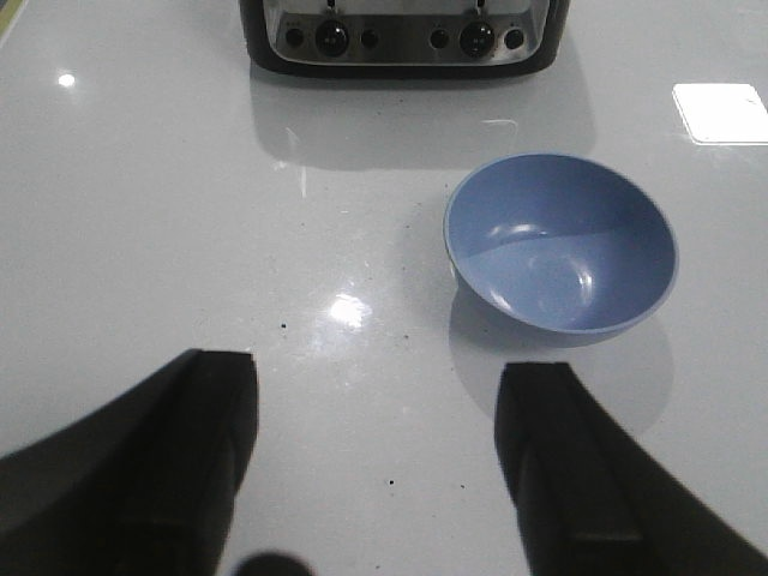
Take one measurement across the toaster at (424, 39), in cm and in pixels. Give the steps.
Real size ≈ 25.5 cm
Edge pixels: (246, 39), (559, 39)
Size in pixels = 559 - 246 = 313 px
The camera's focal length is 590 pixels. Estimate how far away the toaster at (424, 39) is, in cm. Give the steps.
Distance = focal length × real size / size in pixels = 590 × 25.5 / 313 = 48.1 cm
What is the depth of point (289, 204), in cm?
43.5
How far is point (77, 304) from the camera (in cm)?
38.4
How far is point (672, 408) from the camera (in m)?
0.34
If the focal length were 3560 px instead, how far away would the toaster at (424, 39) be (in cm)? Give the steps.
Distance = focal length × real size / size in pixels = 3560 × 25.5 / 313 = 290.0 cm
